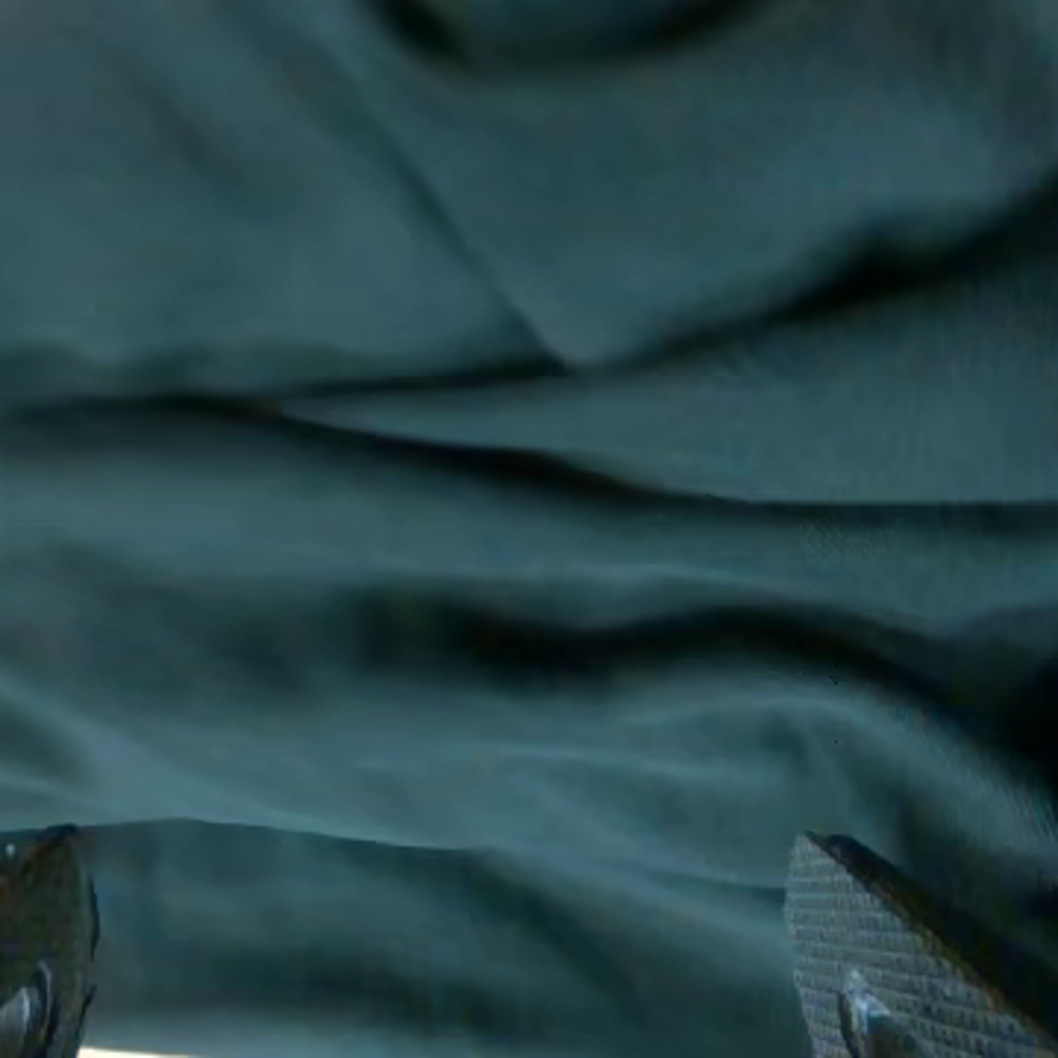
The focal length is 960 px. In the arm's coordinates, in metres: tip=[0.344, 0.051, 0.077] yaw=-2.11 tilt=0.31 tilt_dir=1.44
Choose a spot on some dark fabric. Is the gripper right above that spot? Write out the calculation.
Dark fabric: at (524, 465)
Going straight down, the gripper lands at: (567, 580)
Gap right in the image ≈ -0.008 m
Gap up in the image ≈ 0.016 m
Image right, in the arm's axes = (cos(yaw), sin(yaw)) = (cos(-2.11), sin(-2.11)) = (-0.513, -0.858)
Image up, in the arm's axes = (-sin(yaw), cos(yaw)) = (0.858, -0.513)
Move = gap right × image right + gap up × image up = -0.008 × (-0.513, -0.858) + 0.016 × (0.858, -0.513) = (0.018, -0.001) m
New position = tip + move = (0.344, 0.051) + (0.018, -0.001) = (0.362, 0.050) m
Length of the move = √(0.018² + (-0.001)²) = 0.018 m
Lined up (within 0.02 m)? 0.018 < 0.02, so yes
